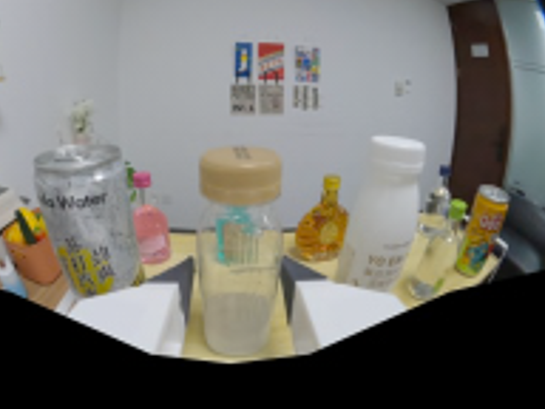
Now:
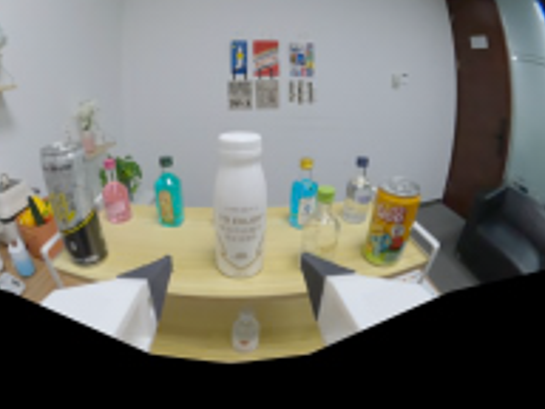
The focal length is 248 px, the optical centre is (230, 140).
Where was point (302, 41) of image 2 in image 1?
[308, 45]
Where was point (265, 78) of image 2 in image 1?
[270, 82]
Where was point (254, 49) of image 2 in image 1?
[259, 52]
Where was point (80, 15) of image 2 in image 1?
[78, 7]
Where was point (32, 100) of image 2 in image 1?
[22, 97]
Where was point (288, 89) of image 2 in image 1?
[293, 94]
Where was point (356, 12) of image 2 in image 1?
[361, 18]
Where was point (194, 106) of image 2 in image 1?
[194, 110]
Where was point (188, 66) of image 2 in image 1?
[189, 68]
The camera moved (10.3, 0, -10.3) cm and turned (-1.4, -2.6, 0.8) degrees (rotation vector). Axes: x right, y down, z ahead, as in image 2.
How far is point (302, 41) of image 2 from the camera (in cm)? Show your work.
In image 1: (308, 45)
Lens distortion: too large to triangulate
Depth by eye: about 188.6 cm
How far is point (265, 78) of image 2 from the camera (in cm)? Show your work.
In image 1: (270, 82)
Lens distortion: small
With the camera's turn undone = (270, 82) rotated by (1.4, 2.6, -0.8) degrees = (281, 74)
Shift in x = 281 - 265 = 16 px
Pixels from centre = 281 - 230 = 51 px
Depth = (focal length * move right - pixels from centre * move ahead) / shift = (248 * 10.3 - 51 * (-10.3)) / 16 = (2554.4 - (-525.3)) / 16 = 3079.7 / 16 = 192.5 cm
